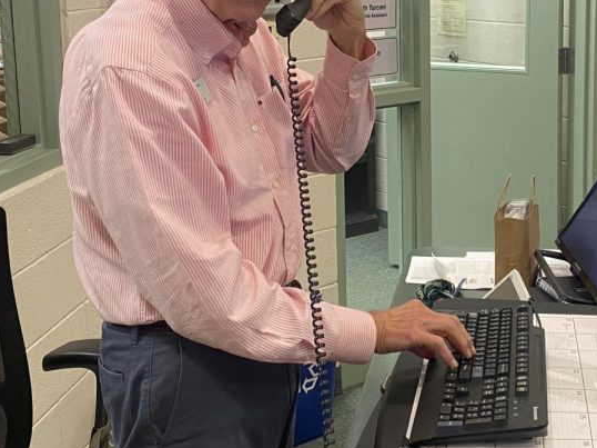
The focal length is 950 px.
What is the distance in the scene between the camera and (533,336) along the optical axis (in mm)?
1510

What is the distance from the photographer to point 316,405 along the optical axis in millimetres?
3120

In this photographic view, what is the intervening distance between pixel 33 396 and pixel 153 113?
1414 millimetres

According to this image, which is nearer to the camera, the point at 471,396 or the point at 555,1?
the point at 471,396

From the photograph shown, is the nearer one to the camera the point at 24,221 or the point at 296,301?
the point at 296,301

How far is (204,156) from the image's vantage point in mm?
1261

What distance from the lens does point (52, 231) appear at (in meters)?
2.48

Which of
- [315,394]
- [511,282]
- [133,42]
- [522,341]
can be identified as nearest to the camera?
[133,42]

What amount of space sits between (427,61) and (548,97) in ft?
2.35

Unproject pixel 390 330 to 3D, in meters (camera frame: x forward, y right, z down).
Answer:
(1.36, 0.13, 0.15)

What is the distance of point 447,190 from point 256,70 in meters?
2.83

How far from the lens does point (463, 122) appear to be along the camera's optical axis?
4.16 metres

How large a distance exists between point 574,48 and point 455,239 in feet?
3.28

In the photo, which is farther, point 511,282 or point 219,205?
point 511,282

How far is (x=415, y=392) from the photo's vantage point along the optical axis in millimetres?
1414

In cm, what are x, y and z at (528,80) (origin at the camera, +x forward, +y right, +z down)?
(388, 96, -60)

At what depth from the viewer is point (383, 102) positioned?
3344mm

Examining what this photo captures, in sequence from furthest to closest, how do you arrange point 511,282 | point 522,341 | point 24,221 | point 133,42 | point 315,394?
point 315,394 → point 24,221 → point 511,282 → point 522,341 → point 133,42

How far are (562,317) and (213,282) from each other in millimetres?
748

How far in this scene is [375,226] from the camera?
4.97 m

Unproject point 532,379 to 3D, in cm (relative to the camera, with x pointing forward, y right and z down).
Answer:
(137, 34, 22)

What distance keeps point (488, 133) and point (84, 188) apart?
117 inches

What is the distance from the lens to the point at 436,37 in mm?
4238
